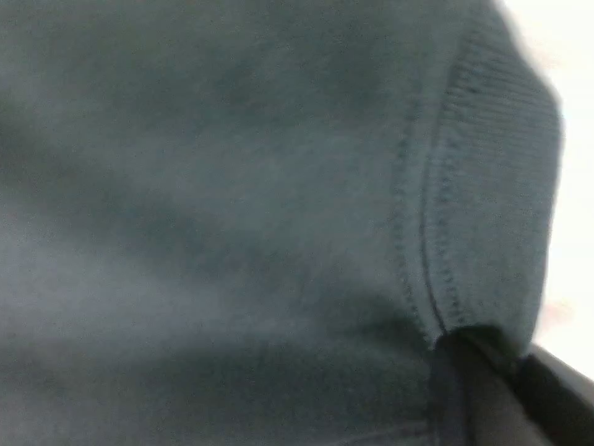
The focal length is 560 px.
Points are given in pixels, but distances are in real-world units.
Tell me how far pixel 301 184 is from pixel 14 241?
0.226 feet

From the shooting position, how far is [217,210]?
13.4 centimetres

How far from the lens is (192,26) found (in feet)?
0.388

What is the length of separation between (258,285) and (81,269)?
0.141ft

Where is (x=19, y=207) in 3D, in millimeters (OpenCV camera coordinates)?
(-64, -4, 127)

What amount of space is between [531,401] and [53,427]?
11.7 cm

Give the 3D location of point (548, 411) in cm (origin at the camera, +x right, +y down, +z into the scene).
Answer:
(4.3, 3.2, 9.8)

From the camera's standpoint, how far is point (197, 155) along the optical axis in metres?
0.129

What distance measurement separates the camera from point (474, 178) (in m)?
0.133

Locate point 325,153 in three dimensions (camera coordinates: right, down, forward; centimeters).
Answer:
(0.7, -1.6, 13.3)

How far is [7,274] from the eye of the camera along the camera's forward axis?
131 mm

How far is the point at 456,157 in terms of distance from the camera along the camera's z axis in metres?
0.131

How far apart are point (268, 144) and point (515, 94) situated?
0.193 feet

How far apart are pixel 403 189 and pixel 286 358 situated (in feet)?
0.167

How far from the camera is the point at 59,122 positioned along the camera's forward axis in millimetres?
121

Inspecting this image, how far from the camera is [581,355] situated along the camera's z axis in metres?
0.181

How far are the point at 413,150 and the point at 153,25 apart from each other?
0.064m

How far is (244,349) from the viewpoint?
0.465 feet
